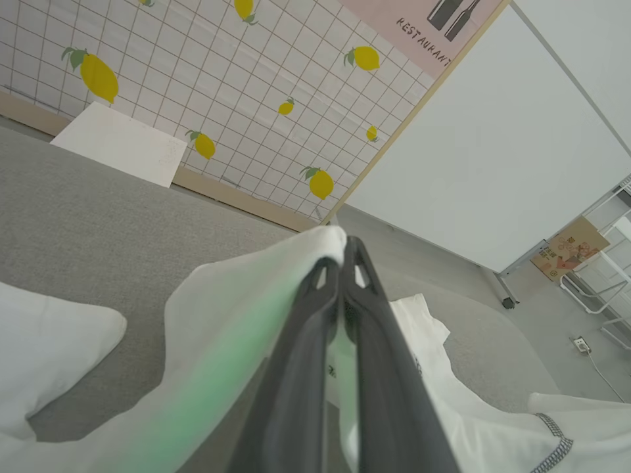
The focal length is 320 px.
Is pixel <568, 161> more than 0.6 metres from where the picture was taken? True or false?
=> true
